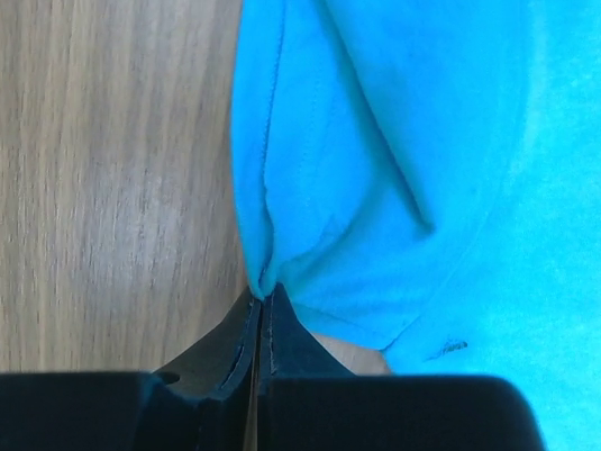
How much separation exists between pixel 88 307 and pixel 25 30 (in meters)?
0.09

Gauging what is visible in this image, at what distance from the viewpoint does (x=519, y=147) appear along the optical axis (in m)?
0.14

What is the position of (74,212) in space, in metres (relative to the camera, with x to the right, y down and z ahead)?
(-0.075, -0.004, 0.143)

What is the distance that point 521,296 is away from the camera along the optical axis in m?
0.15

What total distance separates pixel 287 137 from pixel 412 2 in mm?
52

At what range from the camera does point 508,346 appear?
16.0cm

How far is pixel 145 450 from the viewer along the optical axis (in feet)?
0.11

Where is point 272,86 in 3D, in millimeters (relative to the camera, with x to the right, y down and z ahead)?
(-9, -42, 136)

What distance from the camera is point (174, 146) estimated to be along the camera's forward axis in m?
0.14

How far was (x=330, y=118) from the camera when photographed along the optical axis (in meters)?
0.14

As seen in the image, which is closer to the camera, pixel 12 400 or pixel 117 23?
pixel 12 400

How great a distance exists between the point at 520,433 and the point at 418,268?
118 mm

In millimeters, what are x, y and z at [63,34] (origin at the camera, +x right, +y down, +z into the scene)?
(-70, -57, 129)

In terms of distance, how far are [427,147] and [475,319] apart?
0.06 m

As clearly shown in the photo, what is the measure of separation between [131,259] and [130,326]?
0.03 metres

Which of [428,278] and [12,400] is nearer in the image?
[12,400]

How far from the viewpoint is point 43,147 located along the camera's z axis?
0.14 m

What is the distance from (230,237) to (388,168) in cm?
5.6

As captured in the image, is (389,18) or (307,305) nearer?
(389,18)

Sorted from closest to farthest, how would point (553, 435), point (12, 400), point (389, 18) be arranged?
point (12, 400) → point (389, 18) → point (553, 435)

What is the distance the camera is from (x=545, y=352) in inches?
6.36

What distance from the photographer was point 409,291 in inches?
5.90

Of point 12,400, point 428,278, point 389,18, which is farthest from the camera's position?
point 428,278
